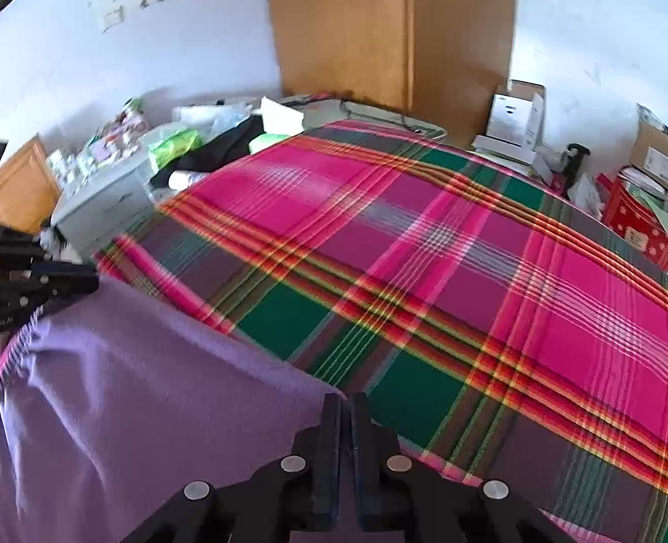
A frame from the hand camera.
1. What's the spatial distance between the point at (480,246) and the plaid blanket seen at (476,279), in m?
Around 0.031 m.
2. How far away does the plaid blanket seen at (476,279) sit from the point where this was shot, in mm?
169 mm, roughly.
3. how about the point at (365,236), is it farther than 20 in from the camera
Nope
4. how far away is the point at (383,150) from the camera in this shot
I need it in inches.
Around 11.3 in.
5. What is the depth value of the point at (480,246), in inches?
7.4 in.
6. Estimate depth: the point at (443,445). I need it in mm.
The camera is 110 mm from the point at (443,445).
